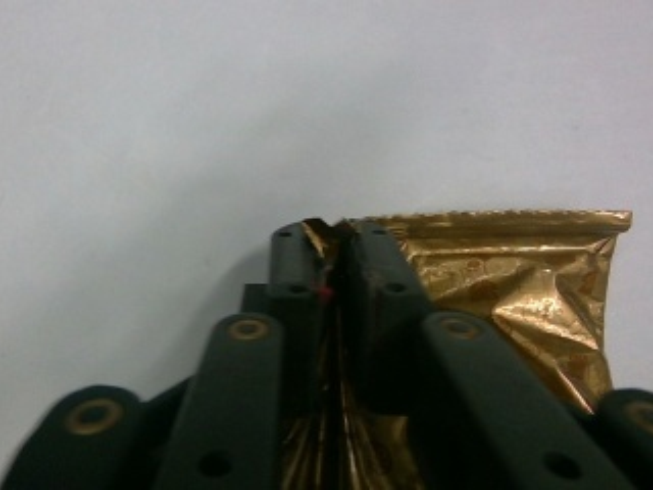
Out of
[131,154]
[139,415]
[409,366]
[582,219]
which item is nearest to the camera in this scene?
[139,415]

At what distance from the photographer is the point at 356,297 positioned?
82 mm

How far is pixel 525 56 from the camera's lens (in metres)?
0.133

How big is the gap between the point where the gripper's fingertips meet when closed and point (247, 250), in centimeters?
2.1

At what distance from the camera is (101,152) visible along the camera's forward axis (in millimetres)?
123

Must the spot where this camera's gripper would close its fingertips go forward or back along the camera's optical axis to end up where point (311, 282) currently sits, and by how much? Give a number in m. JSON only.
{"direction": "back", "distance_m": 0.033}

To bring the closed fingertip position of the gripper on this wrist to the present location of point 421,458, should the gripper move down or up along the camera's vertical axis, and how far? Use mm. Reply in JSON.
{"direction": "down", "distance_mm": 27}

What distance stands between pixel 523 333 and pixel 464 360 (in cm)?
3.4

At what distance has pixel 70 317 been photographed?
0.109m

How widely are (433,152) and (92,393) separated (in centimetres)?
10.0

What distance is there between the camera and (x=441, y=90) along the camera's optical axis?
0.424ft

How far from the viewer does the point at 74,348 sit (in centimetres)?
10.7

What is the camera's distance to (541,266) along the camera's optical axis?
96 mm

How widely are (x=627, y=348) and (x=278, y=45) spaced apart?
0.121m

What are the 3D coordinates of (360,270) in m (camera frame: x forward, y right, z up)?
(0.082, 0.006, -0.005)

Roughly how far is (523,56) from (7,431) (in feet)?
0.559

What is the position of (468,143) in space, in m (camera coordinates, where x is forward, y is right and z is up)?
(0.124, 0.038, 0.027)

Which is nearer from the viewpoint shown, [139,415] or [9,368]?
[139,415]

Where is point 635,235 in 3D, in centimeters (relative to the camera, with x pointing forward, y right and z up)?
(11.6, 7.6, 0.2)

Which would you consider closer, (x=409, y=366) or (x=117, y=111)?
(x=409, y=366)

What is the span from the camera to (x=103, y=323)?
0.356 ft

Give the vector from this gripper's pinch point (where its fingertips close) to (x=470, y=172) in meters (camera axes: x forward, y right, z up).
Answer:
(0.008, 0.039, 0.027)

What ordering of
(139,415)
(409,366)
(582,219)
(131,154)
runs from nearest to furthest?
1. (139,415)
2. (409,366)
3. (582,219)
4. (131,154)

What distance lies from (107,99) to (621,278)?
146mm

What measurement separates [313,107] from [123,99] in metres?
0.058

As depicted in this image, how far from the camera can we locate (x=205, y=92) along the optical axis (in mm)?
129

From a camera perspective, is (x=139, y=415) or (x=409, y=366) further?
(x=409, y=366)
